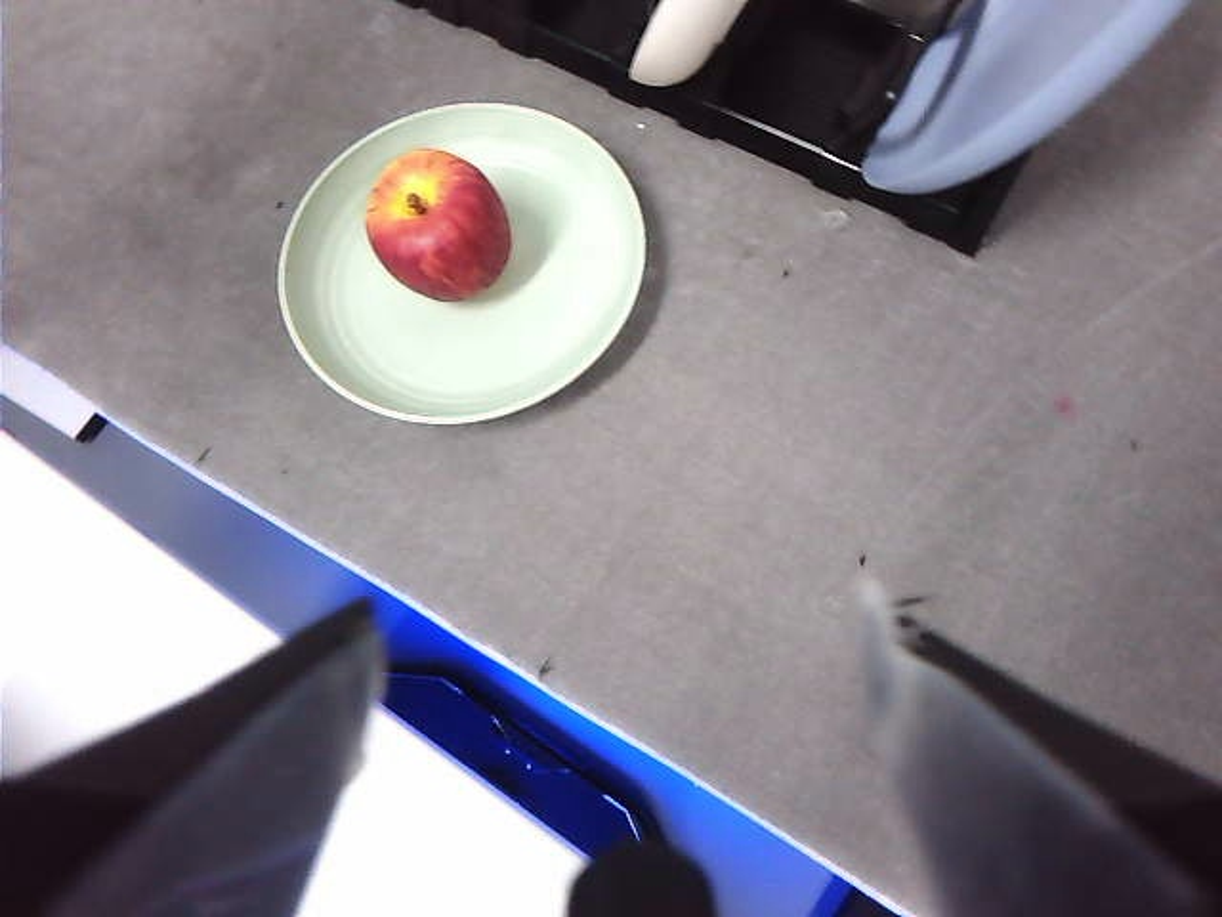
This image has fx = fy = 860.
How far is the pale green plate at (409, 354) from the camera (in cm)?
47.1
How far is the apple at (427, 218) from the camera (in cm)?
42.1
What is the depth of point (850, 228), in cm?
48.7
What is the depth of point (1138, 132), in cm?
49.4
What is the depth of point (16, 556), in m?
0.448
